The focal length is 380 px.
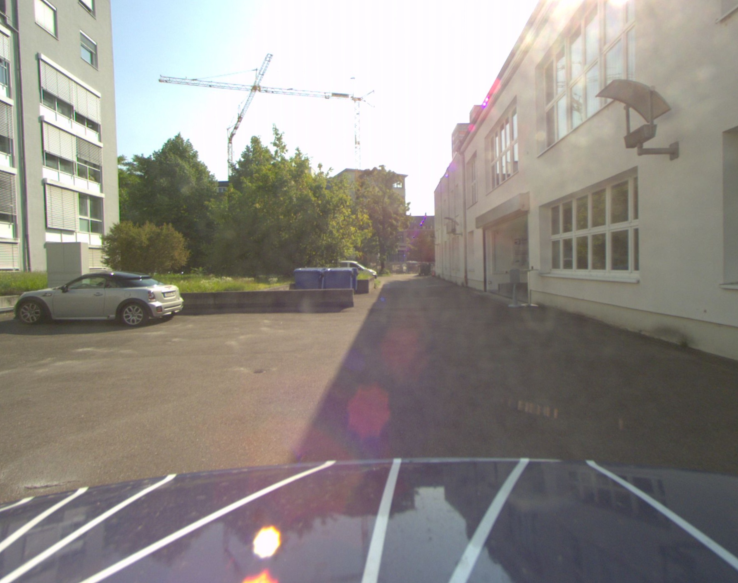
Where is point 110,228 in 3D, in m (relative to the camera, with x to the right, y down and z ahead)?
(-16.01, -4.01, 24.84)

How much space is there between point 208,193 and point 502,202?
29.0 m

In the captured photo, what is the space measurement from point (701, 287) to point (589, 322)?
11.0ft

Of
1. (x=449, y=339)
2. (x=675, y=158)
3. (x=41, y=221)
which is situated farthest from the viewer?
(x=41, y=221)

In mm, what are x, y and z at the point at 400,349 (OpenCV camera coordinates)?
(639, 1083, 7124)

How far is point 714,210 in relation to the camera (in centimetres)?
482

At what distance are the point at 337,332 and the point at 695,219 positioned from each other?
710 cm

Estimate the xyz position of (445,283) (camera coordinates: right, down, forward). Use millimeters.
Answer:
(5827, -626, 27655)

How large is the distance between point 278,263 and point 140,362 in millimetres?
14078

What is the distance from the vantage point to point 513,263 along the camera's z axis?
1823 centimetres

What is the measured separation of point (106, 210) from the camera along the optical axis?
2438 centimetres

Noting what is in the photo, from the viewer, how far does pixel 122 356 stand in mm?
7517

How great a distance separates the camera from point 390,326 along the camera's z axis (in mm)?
9634

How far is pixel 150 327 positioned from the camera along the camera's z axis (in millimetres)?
10702

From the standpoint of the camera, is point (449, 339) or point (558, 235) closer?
point (449, 339)

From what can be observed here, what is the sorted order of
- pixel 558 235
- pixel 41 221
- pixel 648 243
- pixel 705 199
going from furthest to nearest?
pixel 41 221 > pixel 558 235 > pixel 648 243 > pixel 705 199

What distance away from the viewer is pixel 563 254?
10.3 meters

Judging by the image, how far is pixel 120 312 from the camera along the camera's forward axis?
32.8 feet

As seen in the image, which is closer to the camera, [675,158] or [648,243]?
[675,158]

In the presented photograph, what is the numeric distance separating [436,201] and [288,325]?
29.8m

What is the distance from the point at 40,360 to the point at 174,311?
3459 millimetres

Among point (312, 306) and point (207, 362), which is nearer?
point (207, 362)

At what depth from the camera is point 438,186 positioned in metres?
34.6
